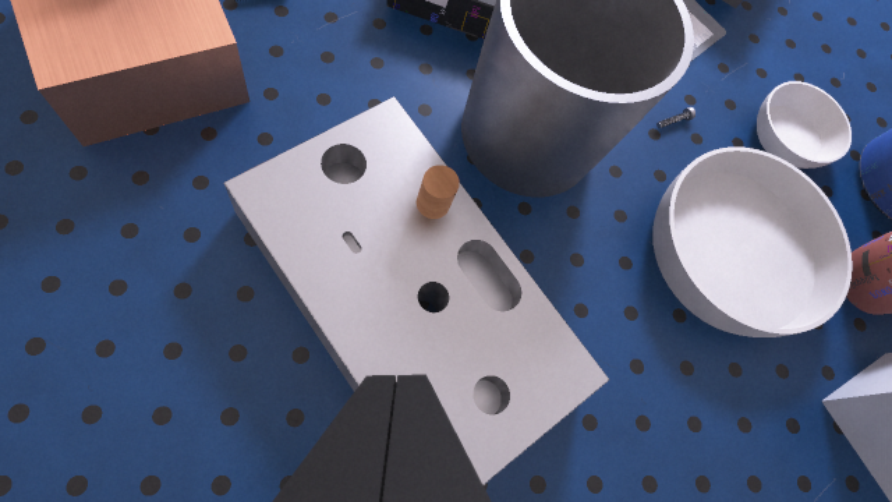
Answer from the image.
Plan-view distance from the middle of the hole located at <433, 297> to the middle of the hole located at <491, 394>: 1.9 inches
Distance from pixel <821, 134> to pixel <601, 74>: 6.4 inches
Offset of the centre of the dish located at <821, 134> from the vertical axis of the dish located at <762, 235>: 3.7 inches
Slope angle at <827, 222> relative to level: 87 deg
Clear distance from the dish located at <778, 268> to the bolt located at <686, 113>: 1.2 inches
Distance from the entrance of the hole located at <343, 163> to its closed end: 0.7 inches
